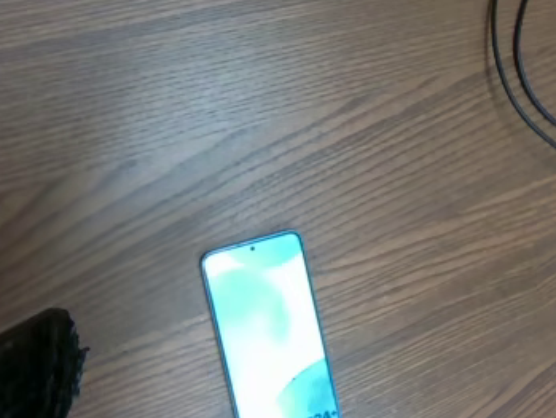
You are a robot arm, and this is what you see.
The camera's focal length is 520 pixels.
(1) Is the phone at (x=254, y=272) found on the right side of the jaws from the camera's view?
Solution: nope
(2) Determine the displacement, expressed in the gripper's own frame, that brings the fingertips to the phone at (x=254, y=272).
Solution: 58 mm left, 170 mm down, 231 mm forward
